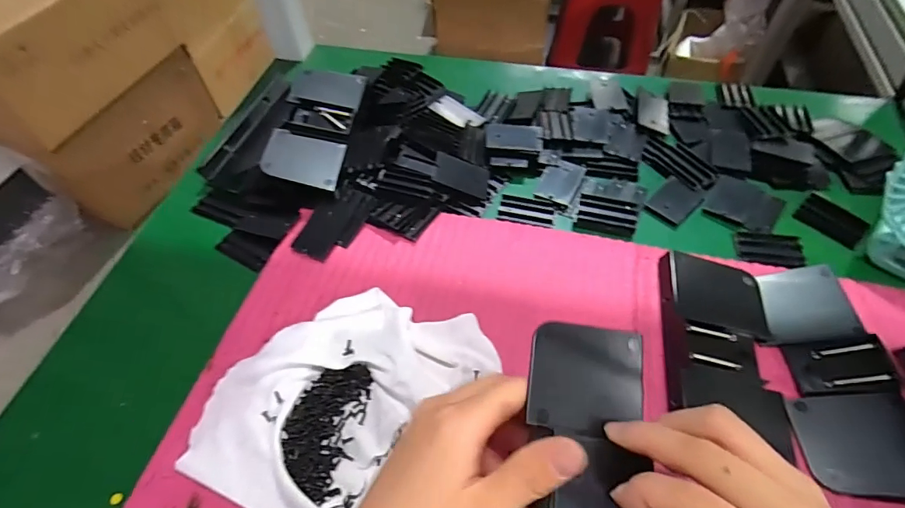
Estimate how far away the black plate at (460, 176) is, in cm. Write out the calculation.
Endpoints: (435, 166), (488, 186)
True size ≈ 5.5 cm
Size in the image = sqrt((488 - 435)^2 + (186 - 166)^2) = 57 px
Focal length ≈ 450 px
Depth = focal length * true size / size in the image = 450 * 5.5 / 57 = 43.4 cm
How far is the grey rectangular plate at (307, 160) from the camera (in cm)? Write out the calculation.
Endpoints: (264, 149), (341, 169)
True size ≈ 7.5 cm
Size in the image = sqrt((341 - 264)^2 + (169 - 149)^2) = 80 px
Depth = focal length * true size / size in the image = 450 * 7.5 / 80 = 42.2 cm
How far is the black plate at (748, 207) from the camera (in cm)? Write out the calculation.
Endpoints: (707, 191), (777, 220)
True size ≈ 7.2 cm
Size in the image = sqrt((777 - 707)^2 + (220 - 191)^2) = 76 px
Depth = focal length * true size / size in the image = 450 * 7.2 / 76 = 42.6 cm
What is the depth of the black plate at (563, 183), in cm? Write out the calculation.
Endpoints: (566, 161), (552, 201)
True size ≈ 4.2 cm
Size in the image = sqrt((566 - 552)^2 + (201 - 161)^2) = 42 px
Depth = focal length * true size / size in the image = 450 * 4.2 / 42 = 45.0 cm
